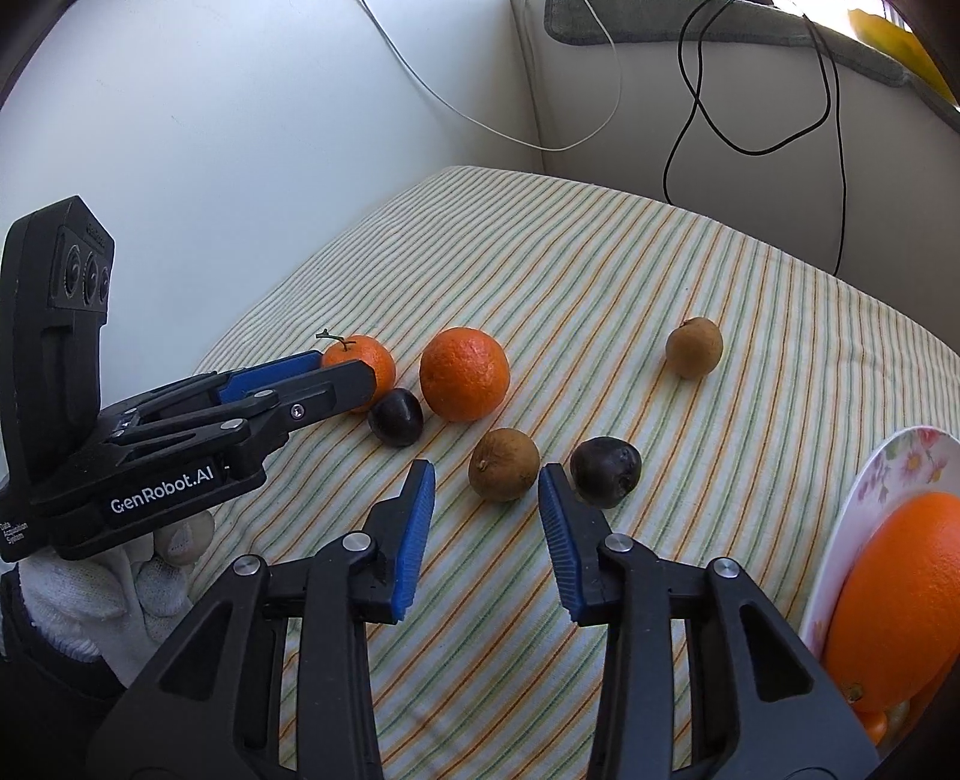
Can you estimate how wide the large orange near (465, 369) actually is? 4 centimeters, roughly.
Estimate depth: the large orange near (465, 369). Its depth is about 14 centimeters.
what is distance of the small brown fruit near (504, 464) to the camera 12 centimeters, roughly.
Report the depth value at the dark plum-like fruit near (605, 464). 12 centimeters or so.
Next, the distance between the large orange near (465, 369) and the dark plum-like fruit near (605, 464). Best guess: 6 centimeters.
